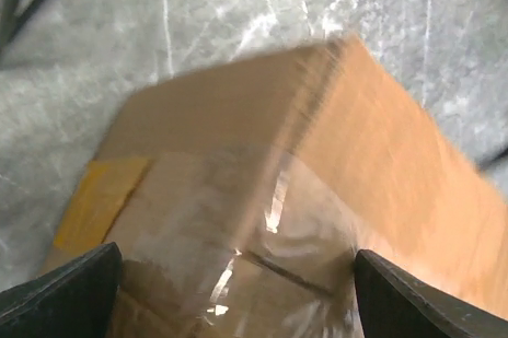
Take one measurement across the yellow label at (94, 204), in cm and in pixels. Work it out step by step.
Real size ~ 5.9 cm
Edge pixels: (65, 251), (123, 159)
Size in the image = sqrt((123 - 65)**2 + (251 - 159)**2) = 109 px
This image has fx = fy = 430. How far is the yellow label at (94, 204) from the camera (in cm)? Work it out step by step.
Distance from the camera = focal length * real size / size in the image = 430 * 5.9 / 109 = 23.3 cm
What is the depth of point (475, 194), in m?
0.197
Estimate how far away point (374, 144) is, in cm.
15.0
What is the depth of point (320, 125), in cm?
13.4
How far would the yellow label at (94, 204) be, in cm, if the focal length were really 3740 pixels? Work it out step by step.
Distance from the camera = focal length * real size / size in the image = 3740 * 5.9 / 109 = 202.4 cm
